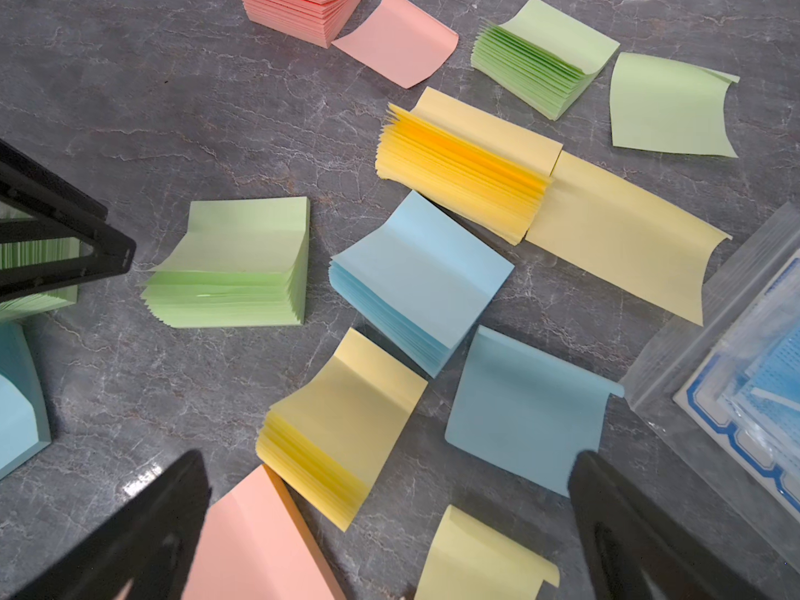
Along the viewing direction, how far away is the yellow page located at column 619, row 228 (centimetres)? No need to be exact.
~23cm
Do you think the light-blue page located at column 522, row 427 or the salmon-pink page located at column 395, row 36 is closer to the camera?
the light-blue page
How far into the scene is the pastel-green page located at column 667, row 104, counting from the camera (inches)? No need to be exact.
~11in
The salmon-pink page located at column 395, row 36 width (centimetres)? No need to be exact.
~8cm
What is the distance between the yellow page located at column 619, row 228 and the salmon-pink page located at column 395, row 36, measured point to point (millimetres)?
~219mm
